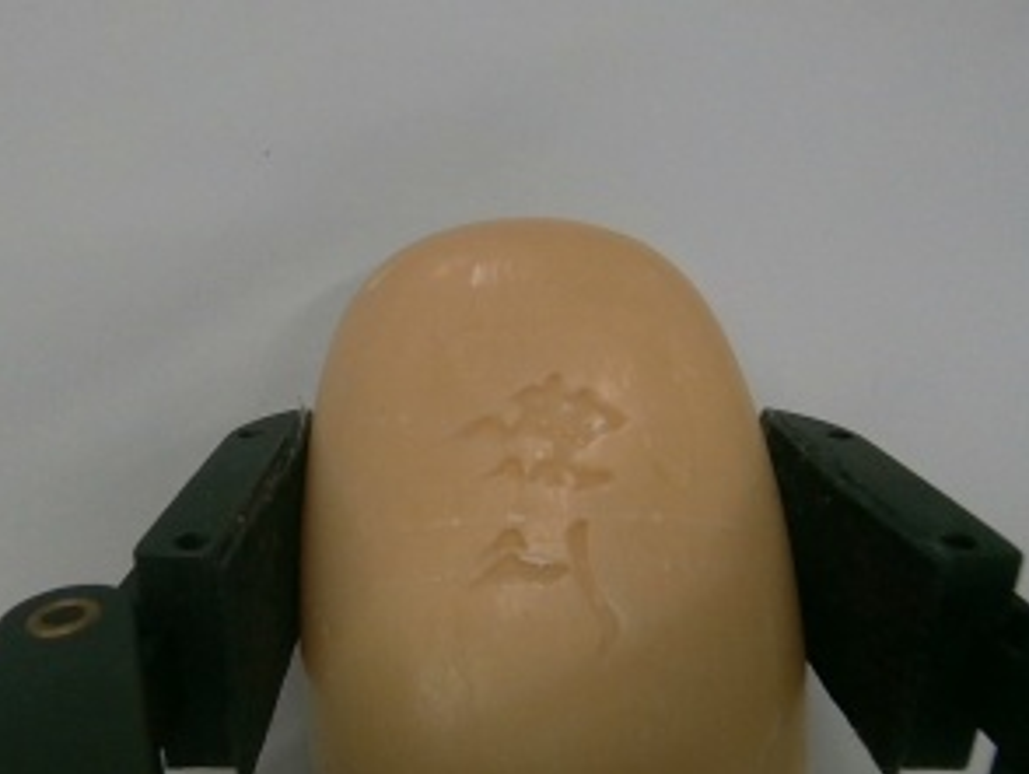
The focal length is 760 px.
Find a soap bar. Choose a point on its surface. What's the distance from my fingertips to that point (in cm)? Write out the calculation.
Where the fingertips would meet: pixel (520, 471), depth ≈ 11.4 cm
Soap bar: pixel (554, 656), depth ≈ 6.6 cm
Ahead = object depth - fingertip depth = 6.6 - 11.4 = -4.8 cm
Right of the fingertips ≈ -0.1 cm
Down from the fingertips ≈ 1.3 cm
Distance = √(ahead² + right² + down²) = √((-4.8)² + (-0.1)² + 1.3²) = 5.0 cm
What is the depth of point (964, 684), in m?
0.066
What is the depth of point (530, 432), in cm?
7.4
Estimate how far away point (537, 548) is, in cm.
6.9
